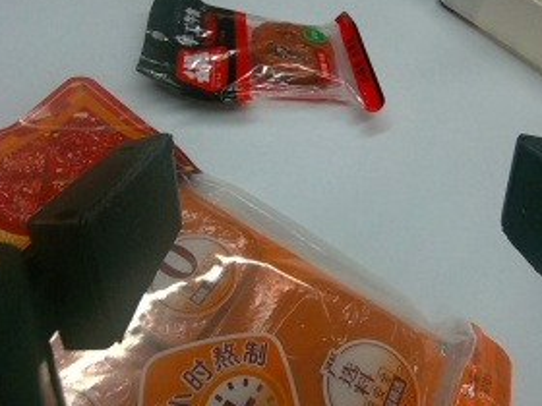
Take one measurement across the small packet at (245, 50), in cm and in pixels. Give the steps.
Actual size ≈ 15.3 cm
Edge pixels: (146, 30), (376, 77)
Size in the image = √((376 − 146)² + (77 − 30)²) = 235 px
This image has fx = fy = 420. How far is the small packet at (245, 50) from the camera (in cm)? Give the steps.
Depth = focal length × actual size / size in the image = 420 × 15.3 / 235 = 27.3 cm
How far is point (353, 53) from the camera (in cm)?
30.2
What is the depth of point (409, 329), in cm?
17.3
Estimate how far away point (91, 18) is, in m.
0.295
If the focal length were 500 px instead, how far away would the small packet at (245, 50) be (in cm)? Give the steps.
Depth = focal length × actual size / size in the image = 500 × 15.3 / 235 = 32.6 cm
